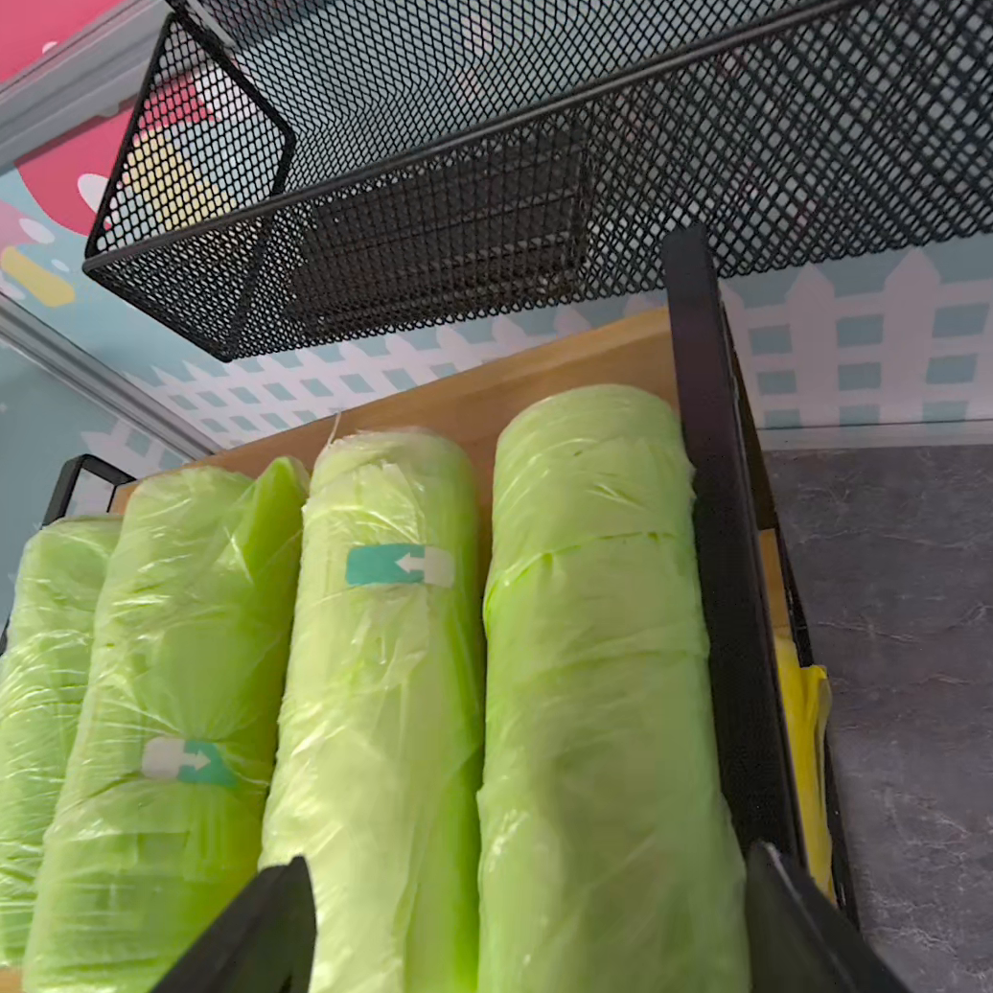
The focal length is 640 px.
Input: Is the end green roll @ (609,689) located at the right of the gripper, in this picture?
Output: Yes.
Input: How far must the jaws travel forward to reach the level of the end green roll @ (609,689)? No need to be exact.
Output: Roughly 4 centimeters.
